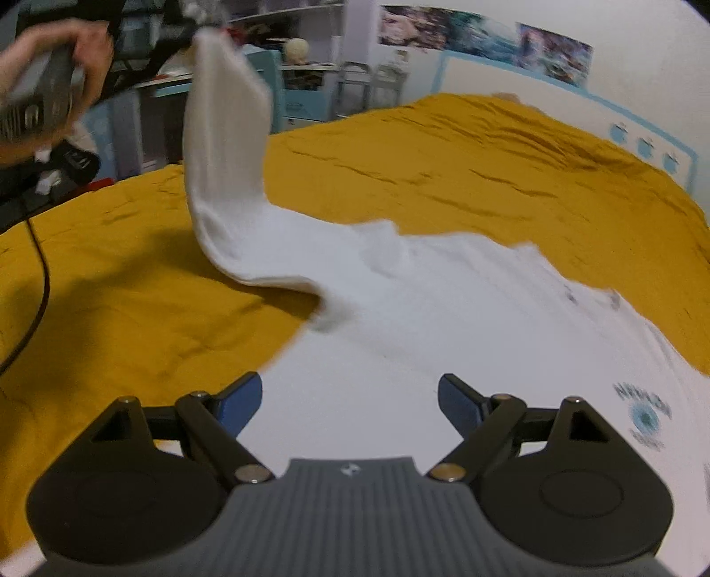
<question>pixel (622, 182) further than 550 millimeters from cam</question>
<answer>Yep</answer>
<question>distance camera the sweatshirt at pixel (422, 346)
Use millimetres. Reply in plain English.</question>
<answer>Along the camera's viewing axis, the sweatshirt at pixel (422, 346) is 277 millimeters out.</answer>
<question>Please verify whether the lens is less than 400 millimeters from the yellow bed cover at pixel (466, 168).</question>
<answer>Nope</answer>
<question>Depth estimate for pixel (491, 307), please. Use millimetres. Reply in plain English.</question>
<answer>In camera coordinates, pixel (491, 307) has a depth of 343 millimeters.</answer>
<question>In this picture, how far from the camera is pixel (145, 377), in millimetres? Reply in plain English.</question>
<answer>From the viewpoint of this photo, pixel (145, 377) is 210 millimeters away.</answer>
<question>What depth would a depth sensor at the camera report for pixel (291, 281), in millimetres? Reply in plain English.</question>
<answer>The distance between the lens and pixel (291, 281) is 310 millimeters.</answer>
